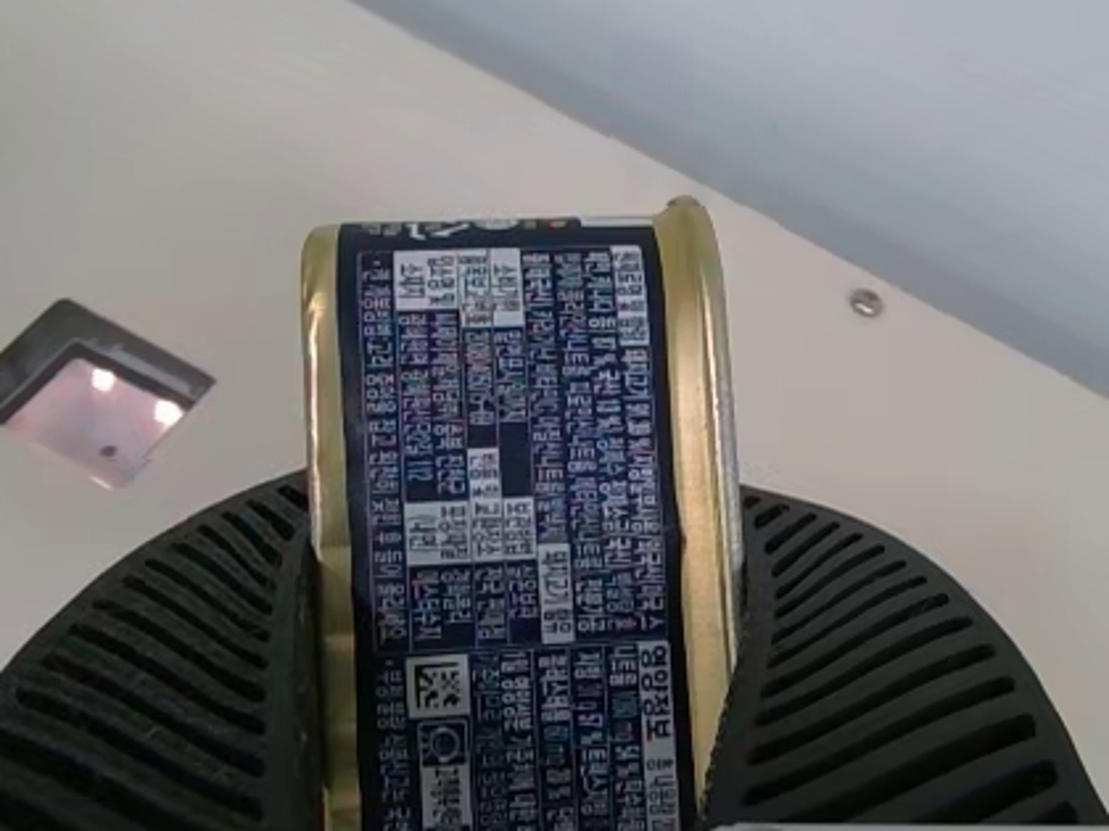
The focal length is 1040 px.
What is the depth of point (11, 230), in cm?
36.6
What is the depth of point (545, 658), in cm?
10.8
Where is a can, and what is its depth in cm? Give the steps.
Position in the image: (524, 473)
Edges: (320, 590), (740, 568)
Size in the image = sqrt((740 - 320)^2 + (590 - 568)^2) = 421 px
Actual size ≈ 4.4 cm
Depth = focal length * actual size / size in the image = 1040 * 4.4 / 421 = 10.9 cm
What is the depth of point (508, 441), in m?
0.11
